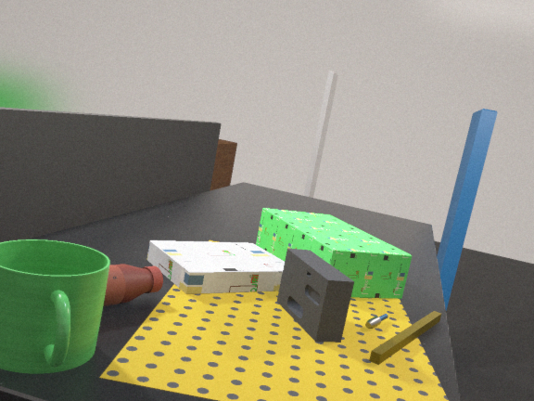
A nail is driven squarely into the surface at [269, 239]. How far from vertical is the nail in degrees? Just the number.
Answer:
90
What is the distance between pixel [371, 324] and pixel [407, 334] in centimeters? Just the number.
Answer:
4.6
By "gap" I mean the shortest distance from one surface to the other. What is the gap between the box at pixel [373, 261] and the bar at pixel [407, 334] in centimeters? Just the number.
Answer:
7.4
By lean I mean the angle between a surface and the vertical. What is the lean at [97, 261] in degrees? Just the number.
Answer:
1
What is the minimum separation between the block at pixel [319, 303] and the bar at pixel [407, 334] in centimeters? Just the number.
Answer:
4.3
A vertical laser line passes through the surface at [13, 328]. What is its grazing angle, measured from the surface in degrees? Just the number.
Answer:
2
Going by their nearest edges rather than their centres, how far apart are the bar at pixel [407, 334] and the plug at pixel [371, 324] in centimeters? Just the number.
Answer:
3.4
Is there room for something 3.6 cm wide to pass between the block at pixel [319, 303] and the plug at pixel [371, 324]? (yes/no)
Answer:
Yes.
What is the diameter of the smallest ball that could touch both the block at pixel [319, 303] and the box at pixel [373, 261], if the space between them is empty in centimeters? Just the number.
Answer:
5.4
